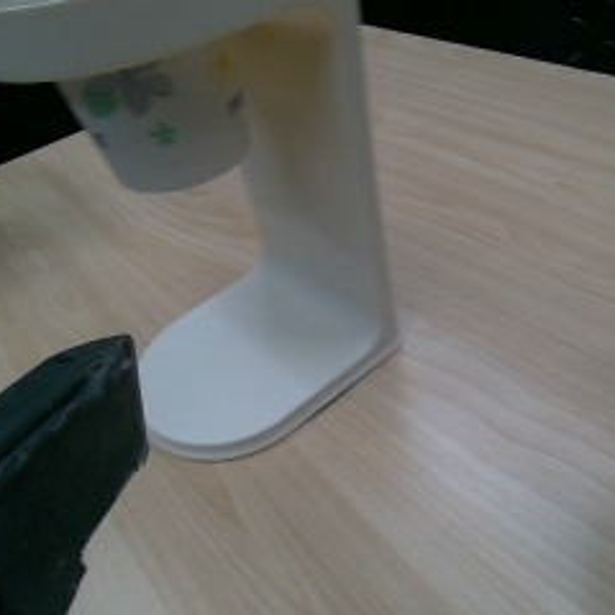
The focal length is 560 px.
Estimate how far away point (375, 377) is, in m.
0.277
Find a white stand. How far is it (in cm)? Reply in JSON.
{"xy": [254, 360], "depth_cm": 28.1}
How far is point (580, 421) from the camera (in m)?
0.246
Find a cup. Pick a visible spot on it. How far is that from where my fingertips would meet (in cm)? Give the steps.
Where the fingertips would meet: pixel (409, 339), depth: about 11.2 cm
Cup: pixel (157, 108), depth: about 17.0 cm
Ahead = object depth - fingertip depth = 17.0 - 11.2 = 5.8 cm
Right of the fingertips: about -7.2 cm
Down from the fingertips: about -6.7 cm
Straight-line distance = sqrt(ahead^2 + right^2 + down^2) = sqrt(5.8^2 + (-7.2)^2 + (-6.7)^2) = 11.4 cm
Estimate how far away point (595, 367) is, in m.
0.266
